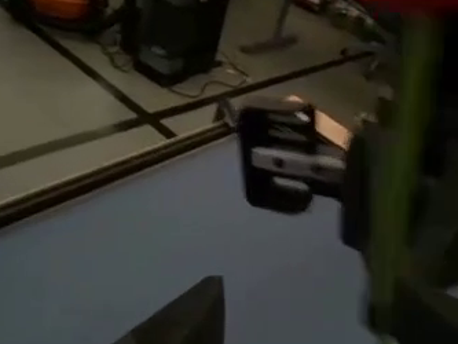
Input: Does the ray from the fingers go within 1 centimeter of the stem at column 391, row 244?
Output: Nope
Input: Tell me whether the jaws would still fall short of the stem at column 391, row 244 once pushed 2.4 centimeters along their axis.
Output: Yep
